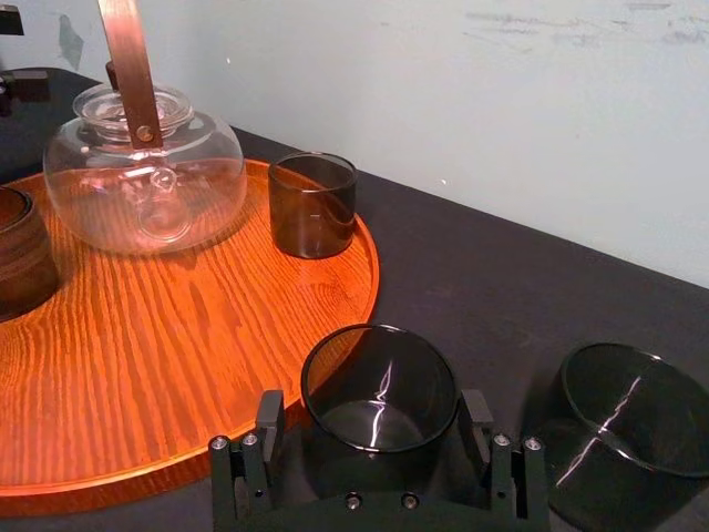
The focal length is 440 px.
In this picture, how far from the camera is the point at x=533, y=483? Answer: 5.5 inches
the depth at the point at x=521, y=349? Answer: 10.9 inches
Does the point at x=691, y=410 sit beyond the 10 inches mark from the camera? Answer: No
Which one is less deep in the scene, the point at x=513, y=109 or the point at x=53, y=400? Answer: The point at x=53, y=400
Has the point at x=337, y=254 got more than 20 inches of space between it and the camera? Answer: No
